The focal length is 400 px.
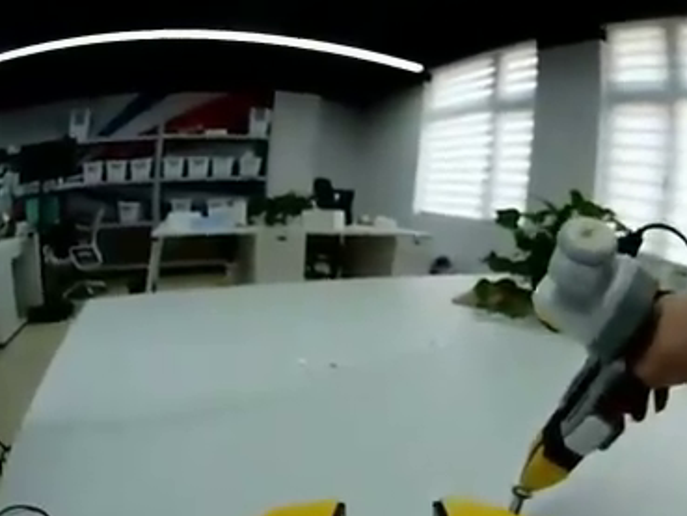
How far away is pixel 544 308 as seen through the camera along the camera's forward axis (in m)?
0.223

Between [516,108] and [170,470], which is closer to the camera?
[170,470]

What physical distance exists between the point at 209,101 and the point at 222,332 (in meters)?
5.609

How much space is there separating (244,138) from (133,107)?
72.87 inches

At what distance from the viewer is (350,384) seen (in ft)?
1.845

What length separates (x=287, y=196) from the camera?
12.248 ft

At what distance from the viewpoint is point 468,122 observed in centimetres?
400.5

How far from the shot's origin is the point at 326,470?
0.360m

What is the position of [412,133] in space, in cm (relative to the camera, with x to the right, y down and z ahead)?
(86.1, -166.1, 495.2)

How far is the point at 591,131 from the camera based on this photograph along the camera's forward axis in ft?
7.942

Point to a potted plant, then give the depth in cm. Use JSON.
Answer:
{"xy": [544, 244], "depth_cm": 94.0}

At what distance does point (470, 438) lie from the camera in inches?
16.58

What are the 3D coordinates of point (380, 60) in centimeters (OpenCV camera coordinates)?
(37.4, -235.7, 423.9)

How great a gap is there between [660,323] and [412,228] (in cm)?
473.3

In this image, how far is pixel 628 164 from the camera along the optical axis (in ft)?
7.055

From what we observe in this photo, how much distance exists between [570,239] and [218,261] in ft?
16.481

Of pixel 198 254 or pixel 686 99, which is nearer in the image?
pixel 686 99

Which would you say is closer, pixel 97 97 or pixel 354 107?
pixel 97 97
